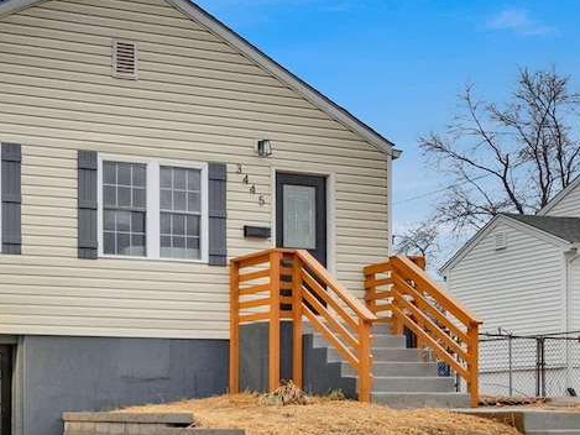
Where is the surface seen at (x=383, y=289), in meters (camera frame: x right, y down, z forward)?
(1.25, 0.97, 14.93)

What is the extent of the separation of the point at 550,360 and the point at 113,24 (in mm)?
14513

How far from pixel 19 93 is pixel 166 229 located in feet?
7.91

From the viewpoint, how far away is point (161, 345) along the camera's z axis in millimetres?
13746

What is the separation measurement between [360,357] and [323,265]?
12.7 ft

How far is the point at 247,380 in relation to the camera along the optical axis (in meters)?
13.3

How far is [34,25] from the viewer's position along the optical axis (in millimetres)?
13525

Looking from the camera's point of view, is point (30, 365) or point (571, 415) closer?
point (571, 415)

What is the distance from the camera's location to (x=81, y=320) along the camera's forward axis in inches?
526

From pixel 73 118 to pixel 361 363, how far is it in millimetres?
4951

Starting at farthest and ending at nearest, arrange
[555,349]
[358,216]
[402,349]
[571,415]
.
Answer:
[555,349]
[358,216]
[402,349]
[571,415]

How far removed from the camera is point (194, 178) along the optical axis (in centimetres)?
1416

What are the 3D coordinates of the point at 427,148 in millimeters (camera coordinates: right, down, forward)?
(4451, -2220, 36658)

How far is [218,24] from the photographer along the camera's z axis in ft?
47.6

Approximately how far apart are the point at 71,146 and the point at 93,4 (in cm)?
183

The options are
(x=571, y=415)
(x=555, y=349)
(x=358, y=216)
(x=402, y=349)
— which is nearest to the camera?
(x=571, y=415)

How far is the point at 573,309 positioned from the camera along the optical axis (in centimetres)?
2466

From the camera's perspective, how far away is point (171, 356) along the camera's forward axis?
544 inches

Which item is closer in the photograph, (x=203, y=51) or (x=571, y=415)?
(x=571, y=415)

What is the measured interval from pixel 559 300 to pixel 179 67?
13.4 metres

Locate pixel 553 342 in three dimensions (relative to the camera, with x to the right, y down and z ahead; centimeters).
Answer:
(582, 278, 2484)

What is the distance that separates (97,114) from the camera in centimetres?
1371

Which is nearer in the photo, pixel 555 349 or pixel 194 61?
pixel 194 61
